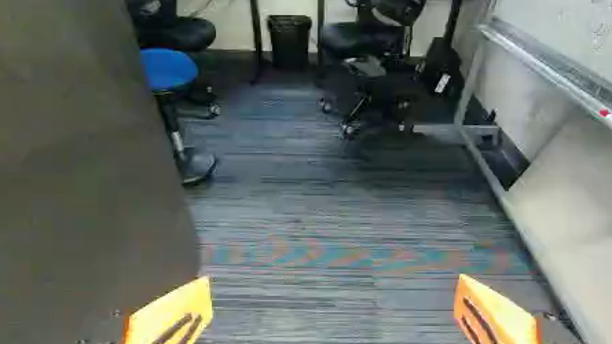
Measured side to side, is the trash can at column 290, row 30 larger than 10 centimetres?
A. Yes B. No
A. Yes
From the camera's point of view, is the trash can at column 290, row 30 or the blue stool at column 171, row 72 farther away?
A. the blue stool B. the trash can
B. the trash can
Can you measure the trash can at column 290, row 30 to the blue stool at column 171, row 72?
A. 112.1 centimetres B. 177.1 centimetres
B. 177.1 centimetres
